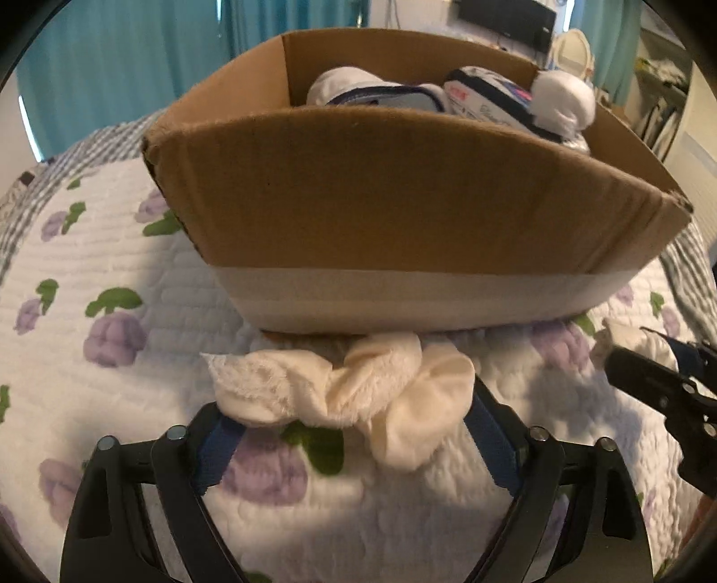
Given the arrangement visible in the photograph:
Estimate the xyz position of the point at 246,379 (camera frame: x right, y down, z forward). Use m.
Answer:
(-0.035, 0.024, 0.079)

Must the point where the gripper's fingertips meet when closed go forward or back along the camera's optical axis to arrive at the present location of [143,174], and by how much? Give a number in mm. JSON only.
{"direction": "forward", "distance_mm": 34}

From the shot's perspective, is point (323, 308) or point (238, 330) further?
point (238, 330)

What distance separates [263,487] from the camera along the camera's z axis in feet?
0.281

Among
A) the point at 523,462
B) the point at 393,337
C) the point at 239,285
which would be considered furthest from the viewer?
the point at 393,337

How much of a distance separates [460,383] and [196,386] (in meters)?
0.107

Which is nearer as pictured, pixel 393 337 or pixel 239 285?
pixel 239 285

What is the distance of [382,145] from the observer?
4.2cm

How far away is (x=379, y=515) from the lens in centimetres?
8.3

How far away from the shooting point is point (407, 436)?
0.078m

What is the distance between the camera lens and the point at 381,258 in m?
0.071

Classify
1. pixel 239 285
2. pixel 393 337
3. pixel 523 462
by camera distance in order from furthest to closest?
1. pixel 393 337
2. pixel 239 285
3. pixel 523 462

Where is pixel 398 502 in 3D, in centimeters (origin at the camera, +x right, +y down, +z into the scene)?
(1.6, 7.9, 8.7)

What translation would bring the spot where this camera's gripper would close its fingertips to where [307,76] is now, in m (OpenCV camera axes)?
(-0.036, -0.200, 0.018)

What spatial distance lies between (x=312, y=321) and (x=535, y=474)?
0.090 meters

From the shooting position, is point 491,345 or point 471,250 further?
point 491,345

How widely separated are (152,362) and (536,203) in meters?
0.156

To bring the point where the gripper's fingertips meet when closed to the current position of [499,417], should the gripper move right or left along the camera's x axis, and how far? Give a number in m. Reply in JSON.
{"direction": "right", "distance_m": 0.047}

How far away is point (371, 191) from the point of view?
0.051 metres

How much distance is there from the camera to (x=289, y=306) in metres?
0.091

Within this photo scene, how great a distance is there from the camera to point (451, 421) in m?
0.081

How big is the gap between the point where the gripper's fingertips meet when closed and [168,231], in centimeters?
14.3

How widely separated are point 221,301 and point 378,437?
3.64 inches

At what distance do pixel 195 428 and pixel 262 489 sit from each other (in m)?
0.039

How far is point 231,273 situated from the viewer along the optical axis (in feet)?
0.246

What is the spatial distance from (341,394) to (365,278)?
0.036 m

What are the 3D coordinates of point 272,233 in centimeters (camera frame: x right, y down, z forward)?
(-2.0, -1.6, 6.1)
